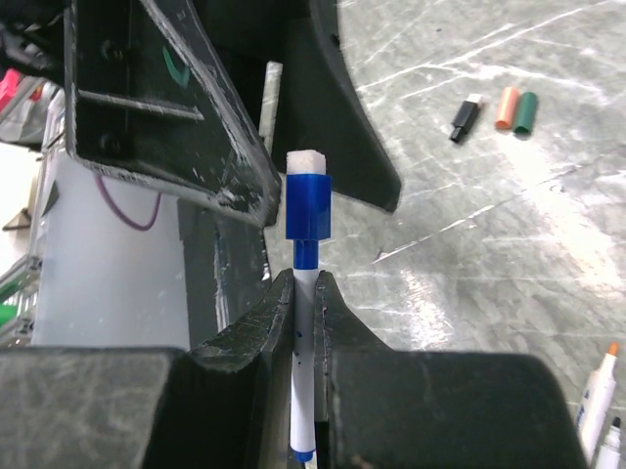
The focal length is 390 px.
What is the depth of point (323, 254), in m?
0.361
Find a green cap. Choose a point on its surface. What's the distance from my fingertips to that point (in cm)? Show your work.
Where the fingertips would meet: pixel (306, 280), depth ~ 14.9 cm
Green cap: pixel (526, 103), depth ~ 28.9 cm
Forward = object depth - fingertip depth = 28.9 - 14.9 = 14.0 cm
Right of the fingertips ~ 16.2 cm
Down from the fingertips ~ -11.7 cm
Total distance = sqrt(forward**2 + right**2 + down**2) = sqrt(14.0**2 + 16.2**2 + (-11.7)**2) = 24.4 cm
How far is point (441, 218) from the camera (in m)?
0.308
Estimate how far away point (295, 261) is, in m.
0.136
